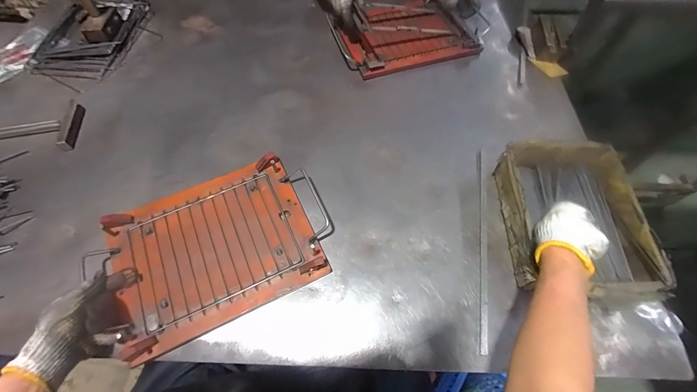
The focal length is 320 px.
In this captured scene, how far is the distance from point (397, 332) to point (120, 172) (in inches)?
22.34

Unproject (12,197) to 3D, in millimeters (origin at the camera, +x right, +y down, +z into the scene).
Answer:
(-606, 2, 581)

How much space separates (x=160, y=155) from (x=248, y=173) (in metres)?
0.18

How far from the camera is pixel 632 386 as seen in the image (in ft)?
3.32

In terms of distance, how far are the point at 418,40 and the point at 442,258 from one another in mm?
534

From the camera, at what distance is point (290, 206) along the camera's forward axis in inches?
21.89

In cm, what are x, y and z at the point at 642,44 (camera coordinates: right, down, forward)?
(59.4, -30.7, 65.0)

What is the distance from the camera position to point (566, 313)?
1.038 feet

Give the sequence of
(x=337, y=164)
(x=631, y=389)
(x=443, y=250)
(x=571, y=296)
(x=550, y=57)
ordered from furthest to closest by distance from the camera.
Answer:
(x=631, y=389)
(x=550, y=57)
(x=337, y=164)
(x=443, y=250)
(x=571, y=296)

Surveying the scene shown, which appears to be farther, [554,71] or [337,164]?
[554,71]

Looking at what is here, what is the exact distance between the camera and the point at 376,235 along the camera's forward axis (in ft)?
1.78

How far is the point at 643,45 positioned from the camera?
0.65 metres

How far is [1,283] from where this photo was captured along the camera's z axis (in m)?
0.51

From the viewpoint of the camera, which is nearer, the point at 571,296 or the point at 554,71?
the point at 571,296

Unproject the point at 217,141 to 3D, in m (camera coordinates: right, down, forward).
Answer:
(-0.257, -0.108, 0.633)

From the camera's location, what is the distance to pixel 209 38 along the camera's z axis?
826mm

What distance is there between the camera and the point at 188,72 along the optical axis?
764mm

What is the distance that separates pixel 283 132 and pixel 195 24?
0.48m

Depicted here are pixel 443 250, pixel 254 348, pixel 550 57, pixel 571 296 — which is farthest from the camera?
pixel 550 57

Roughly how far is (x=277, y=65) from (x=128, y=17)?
452 millimetres

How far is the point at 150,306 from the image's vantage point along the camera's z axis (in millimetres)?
479

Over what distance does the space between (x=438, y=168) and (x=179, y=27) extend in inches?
30.96
